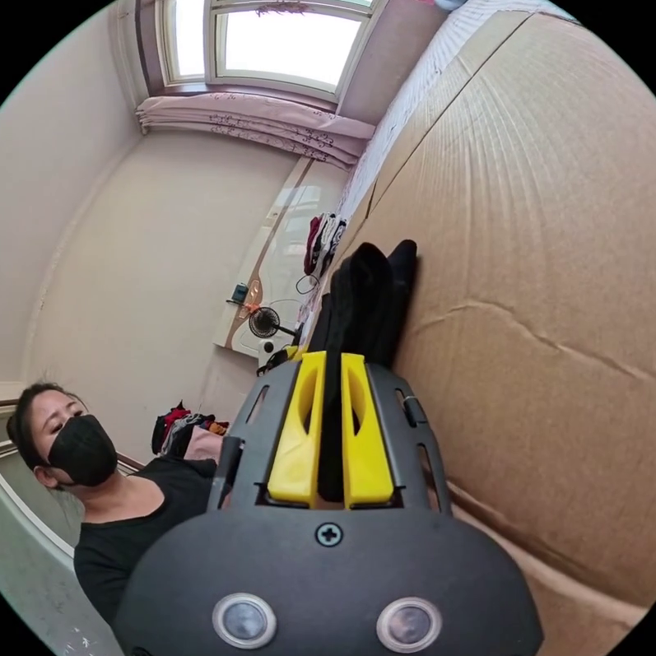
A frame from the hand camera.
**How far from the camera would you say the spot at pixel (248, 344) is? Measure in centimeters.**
277.0 centimeters

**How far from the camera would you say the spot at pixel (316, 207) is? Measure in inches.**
133.6 inches

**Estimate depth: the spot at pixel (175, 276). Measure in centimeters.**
287.6 centimeters

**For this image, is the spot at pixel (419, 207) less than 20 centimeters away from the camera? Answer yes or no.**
no

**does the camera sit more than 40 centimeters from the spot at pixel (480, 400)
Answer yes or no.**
no

